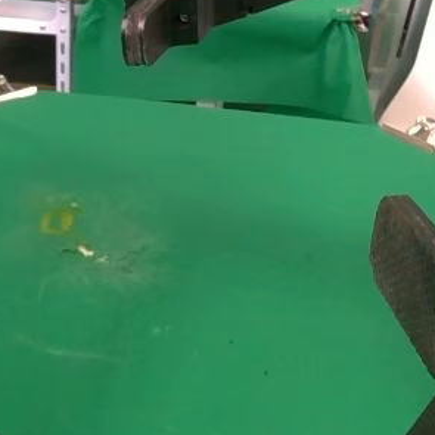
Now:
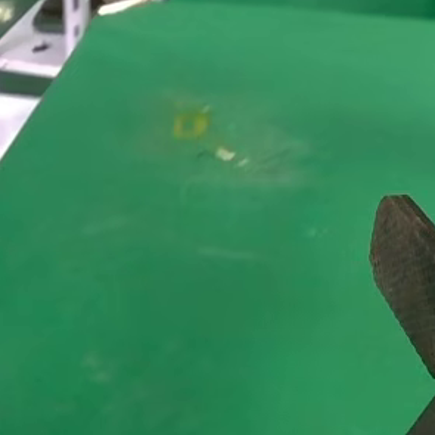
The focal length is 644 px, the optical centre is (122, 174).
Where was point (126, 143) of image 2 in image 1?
out of view
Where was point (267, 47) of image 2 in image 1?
[141, 141]
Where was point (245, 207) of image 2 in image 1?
[98, 305]
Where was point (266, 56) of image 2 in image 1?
[138, 150]
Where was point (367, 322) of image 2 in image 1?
[197, 420]
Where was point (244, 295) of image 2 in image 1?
[85, 396]
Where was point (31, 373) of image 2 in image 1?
out of view
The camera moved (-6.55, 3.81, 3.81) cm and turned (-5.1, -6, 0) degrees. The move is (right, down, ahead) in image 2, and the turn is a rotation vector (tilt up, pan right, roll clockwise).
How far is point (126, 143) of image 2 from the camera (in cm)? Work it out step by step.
In image 1: out of view, so can't triangulate
Depth ≈ 62.4 cm
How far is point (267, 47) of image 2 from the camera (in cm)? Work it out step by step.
In image 1: (141, 141)
Lens distortion: small
Without the rotation = (141, 141) rotated by (5.1, 6, 0) degrees = (209, 83)
Parallax in x = 209 - 267 = -58 px
Pixels from centre = 209 - 122 = 87 px
Depth = (focal length · move right - pixels from centre · move ahead) / parallax = (644 · (-6.55) - 87 · 3.81) / (-58) = (-4218.2 - 331.47) / (-58) = -4549.67 / (-58) = 78.4 cm
